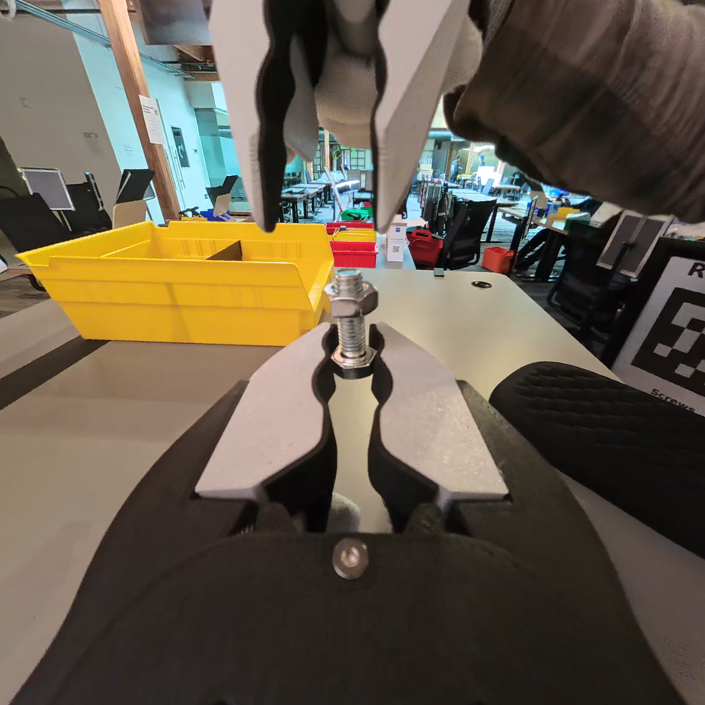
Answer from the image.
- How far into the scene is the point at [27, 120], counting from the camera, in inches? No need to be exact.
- 196 inches
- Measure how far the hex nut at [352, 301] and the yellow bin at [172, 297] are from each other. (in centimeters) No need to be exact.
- 29 centimeters
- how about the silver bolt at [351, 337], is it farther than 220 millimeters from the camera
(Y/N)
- N
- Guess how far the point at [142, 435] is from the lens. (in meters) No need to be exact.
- 0.23 meters
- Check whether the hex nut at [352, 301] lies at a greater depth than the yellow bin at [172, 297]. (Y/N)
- N
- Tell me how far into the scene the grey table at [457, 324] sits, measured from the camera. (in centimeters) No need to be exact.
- 40 centimeters
